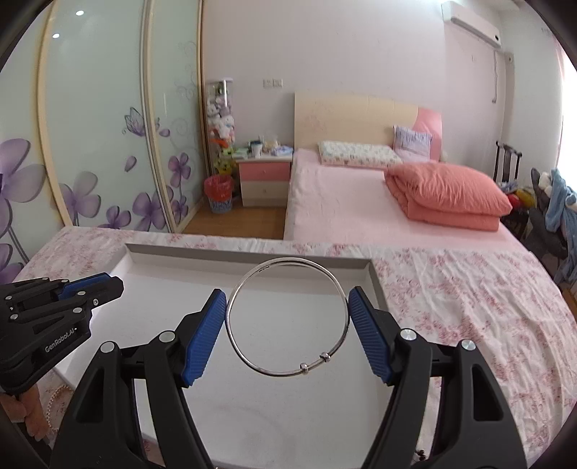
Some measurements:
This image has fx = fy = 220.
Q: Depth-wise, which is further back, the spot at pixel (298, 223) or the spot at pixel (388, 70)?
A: spot at pixel (388, 70)
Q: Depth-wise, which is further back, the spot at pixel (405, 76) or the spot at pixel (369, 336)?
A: spot at pixel (405, 76)
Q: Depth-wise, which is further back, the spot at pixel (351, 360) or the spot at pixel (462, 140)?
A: spot at pixel (462, 140)
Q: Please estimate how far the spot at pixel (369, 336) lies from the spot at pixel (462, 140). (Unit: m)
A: 2.71
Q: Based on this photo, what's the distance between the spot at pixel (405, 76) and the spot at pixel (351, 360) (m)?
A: 2.32
